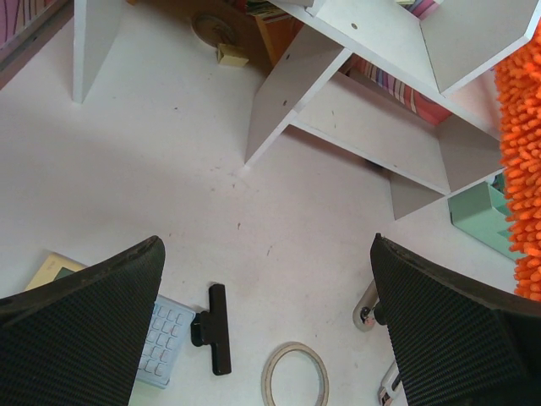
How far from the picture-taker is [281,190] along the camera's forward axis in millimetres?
531

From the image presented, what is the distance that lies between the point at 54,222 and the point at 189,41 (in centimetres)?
38.5

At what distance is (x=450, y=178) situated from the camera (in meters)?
0.56

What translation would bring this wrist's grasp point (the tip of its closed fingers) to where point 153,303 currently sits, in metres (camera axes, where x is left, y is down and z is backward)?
(0.047, 0.024, 0.013)

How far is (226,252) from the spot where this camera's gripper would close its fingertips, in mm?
299

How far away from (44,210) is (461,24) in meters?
0.51

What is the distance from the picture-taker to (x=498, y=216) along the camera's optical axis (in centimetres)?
67.4

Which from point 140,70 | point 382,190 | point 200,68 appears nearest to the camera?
point 140,70

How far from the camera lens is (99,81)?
455mm

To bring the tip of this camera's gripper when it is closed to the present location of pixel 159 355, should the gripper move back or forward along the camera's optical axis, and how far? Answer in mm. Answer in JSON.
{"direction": "forward", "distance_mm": 186}

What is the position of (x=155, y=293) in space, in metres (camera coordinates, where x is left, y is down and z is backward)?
(0.048, 0.038, -0.138)

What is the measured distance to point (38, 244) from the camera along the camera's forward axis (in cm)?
34.0

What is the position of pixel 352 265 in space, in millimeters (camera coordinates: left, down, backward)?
(-132, 101, -538)

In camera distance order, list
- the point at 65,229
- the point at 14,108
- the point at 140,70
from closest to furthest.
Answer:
1. the point at 65,229
2. the point at 14,108
3. the point at 140,70

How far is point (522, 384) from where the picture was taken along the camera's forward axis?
0.207ft

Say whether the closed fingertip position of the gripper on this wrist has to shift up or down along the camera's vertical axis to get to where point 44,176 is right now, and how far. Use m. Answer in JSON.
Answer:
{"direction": "up", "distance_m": 0.048}

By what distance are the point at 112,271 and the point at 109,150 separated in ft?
1.20

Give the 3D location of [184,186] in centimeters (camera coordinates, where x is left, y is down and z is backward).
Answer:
(11.7, -2.2, -45.0)

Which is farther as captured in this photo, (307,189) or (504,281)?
(504,281)

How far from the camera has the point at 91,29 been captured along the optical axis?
0.36 m

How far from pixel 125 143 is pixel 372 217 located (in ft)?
1.41

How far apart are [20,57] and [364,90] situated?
0.50 m

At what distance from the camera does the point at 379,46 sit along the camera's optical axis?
34.8cm

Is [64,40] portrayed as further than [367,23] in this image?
Yes

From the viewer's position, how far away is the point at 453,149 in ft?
1.87

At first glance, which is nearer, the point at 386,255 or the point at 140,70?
the point at 386,255

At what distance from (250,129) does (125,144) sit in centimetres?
19.6
